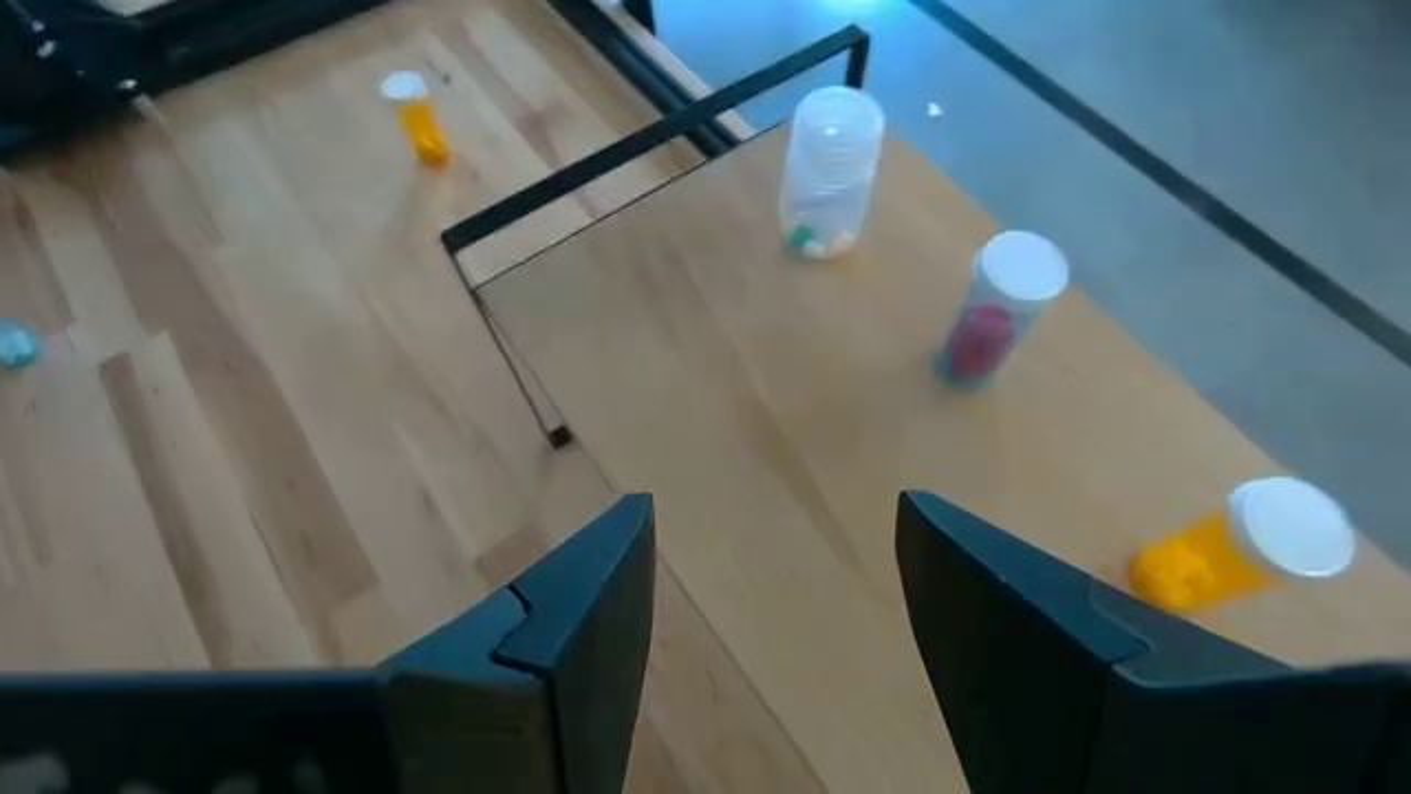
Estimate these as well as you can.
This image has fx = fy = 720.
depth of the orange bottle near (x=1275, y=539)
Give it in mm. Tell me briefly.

The distance from the camera to the orange bottle near (x=1275, y=539) is 180 mm.

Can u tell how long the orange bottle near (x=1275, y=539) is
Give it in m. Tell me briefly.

The physical length of the orange bottle near (x=1275, y=539) comes to roughly 0.06 m.

